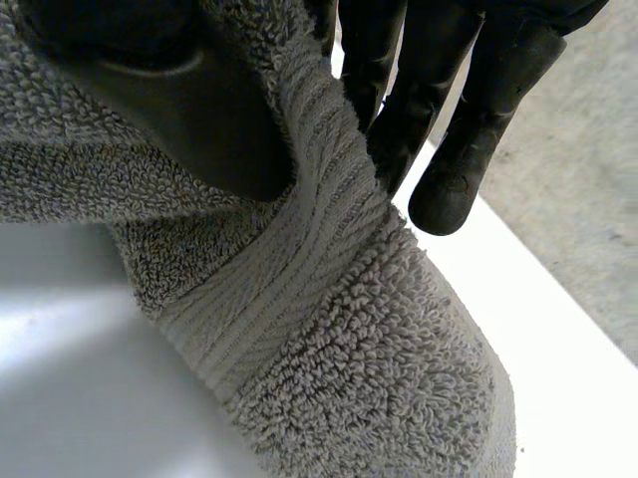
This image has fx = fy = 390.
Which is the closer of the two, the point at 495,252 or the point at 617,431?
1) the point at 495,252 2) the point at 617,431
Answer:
2)
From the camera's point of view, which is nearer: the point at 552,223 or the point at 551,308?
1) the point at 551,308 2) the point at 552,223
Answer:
1)
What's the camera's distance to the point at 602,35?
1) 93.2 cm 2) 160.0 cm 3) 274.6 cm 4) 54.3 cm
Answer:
4)
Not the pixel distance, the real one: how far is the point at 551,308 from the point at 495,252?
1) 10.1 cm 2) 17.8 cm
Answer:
1)
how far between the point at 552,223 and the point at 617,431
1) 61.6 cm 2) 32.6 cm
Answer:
2)
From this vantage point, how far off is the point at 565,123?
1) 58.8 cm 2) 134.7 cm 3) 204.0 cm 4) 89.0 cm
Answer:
1)
